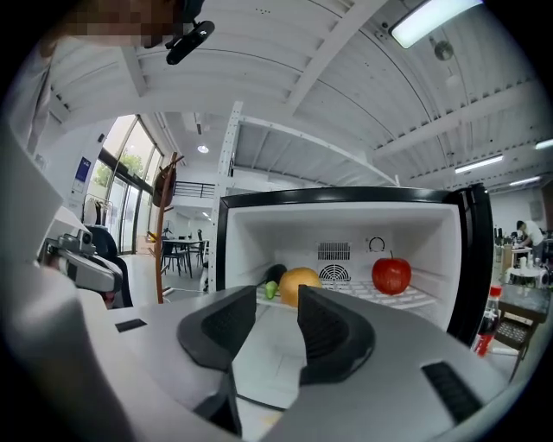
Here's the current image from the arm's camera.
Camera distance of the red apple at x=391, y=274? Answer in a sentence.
The camera is separated from the red apple at x=391, y=274 by 0.180 meters.

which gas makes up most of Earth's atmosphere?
Nitrogen

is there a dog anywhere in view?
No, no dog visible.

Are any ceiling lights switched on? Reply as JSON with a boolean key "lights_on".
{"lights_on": true}

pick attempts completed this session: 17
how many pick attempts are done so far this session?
17 pick attempts

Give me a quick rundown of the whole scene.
A gripper with dark fingers is pointed at an open white compartment with a black frame, which holds a red apple, a round orange-yellow fruit and something green on a wire rack. Around it is a bright, high-ceilinged indoor space with white beams, strip lights and tall windows on the left. A person is at a work area in the far right background.

